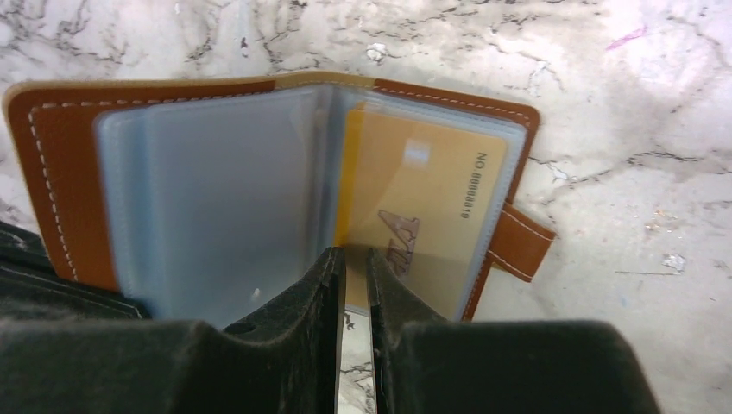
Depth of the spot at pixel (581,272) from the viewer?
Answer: Roughly 139 mm.
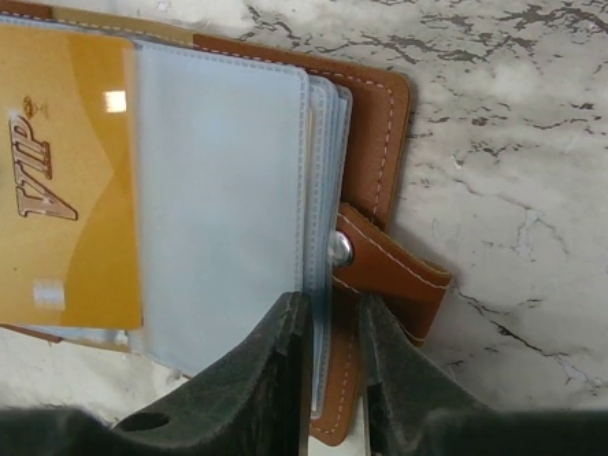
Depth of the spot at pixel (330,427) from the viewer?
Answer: Roughly 167 mm.
